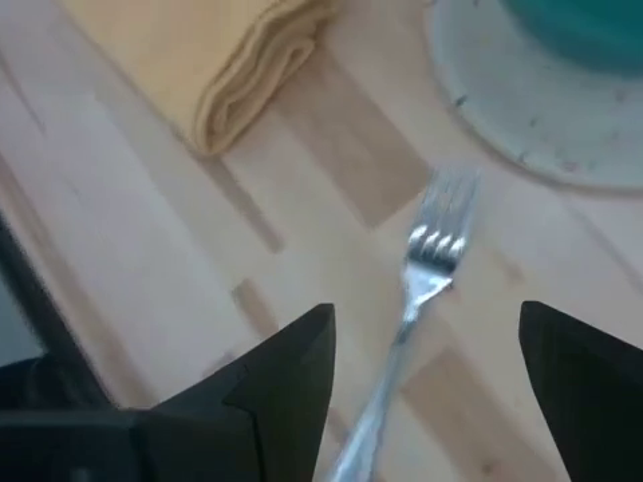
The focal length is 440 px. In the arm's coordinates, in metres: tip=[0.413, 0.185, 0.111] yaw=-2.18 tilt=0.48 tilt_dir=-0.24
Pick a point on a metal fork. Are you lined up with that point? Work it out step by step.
Metal fork: pixel (419, 287)
Where the gripper would land: (451, 299)
Offset right in the image ≈ -0.017 m
Offset up in the image ≈ 0.007 m
Image right, in the arm's axes = (cos(yaw), sin(yaw)) = (cos(-2.18), sin(-2.18)) = (-0.572, -0.820)
Image up, in the arm's axes = (-sin(yaw), cos(yaw)) = (0.820, -0.572)
Move = offset right · image right + offset up · image up = -0.017 · (-0.572, -0.820) + 0.007 · (0.820, -0.572) = (0.015, 0.010) m
Target = tip + move = (0.413, 0.185) + (0.015, 0.010) = (0.428, 0.195) m
Distance to move = √(0.015² + 0.010²) = 0.018 m
Lined up (within 0.02 m)? 0.018 < 0.02, so yes
